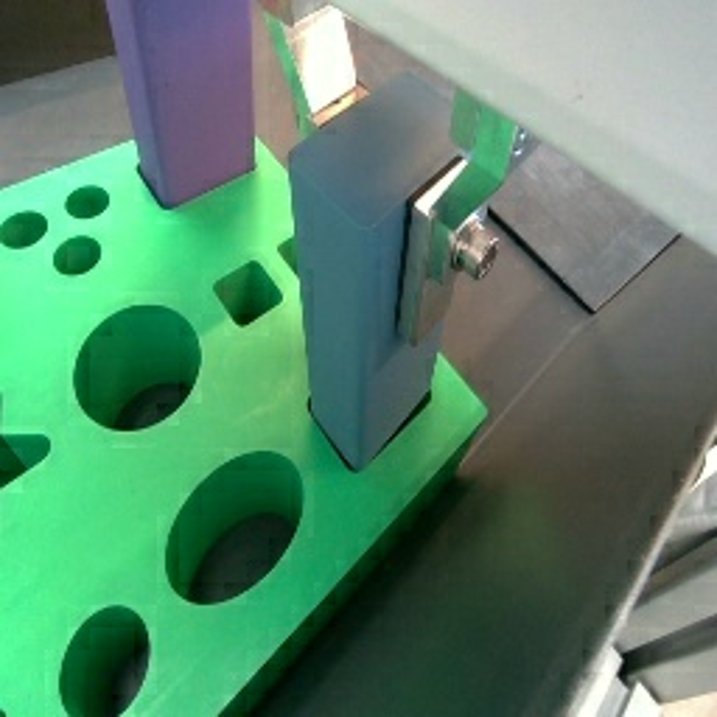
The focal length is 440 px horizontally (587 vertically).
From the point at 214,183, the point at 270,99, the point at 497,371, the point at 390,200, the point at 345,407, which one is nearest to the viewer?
the point at 390,200

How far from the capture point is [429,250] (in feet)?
0.376

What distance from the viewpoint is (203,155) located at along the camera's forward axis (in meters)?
0.238

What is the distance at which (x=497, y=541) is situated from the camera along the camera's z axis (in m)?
0.127

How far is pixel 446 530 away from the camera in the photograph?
0.559 feet

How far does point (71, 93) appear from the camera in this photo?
1.181ft

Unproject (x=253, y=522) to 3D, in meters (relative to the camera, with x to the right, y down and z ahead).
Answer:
(-0.048, 0.059, 0.216)

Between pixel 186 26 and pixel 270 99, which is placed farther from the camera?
pixel 270 99

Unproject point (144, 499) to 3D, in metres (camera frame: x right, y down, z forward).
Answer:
(-0.078, 0.039, 0.165)

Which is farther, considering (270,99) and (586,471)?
(270,99)

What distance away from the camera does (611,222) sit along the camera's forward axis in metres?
0.311

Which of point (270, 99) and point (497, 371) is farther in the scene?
point (270, 99)

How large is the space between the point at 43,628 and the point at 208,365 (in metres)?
0.092

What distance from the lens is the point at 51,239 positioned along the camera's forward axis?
0.219 meters

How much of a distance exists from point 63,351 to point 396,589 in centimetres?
16.0

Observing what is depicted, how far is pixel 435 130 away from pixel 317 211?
39 mm

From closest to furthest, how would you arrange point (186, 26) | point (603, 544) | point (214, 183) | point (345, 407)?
point (603, 544)
point (345, 407)
point (186, 26)
point (214, 183)

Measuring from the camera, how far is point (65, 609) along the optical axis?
0.146 metres

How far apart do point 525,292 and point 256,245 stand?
19.6 cm

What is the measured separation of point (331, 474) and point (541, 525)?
0.087 m

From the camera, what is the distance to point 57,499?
0.161 m

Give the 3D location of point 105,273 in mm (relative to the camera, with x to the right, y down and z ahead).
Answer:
(-120, -33, 213)
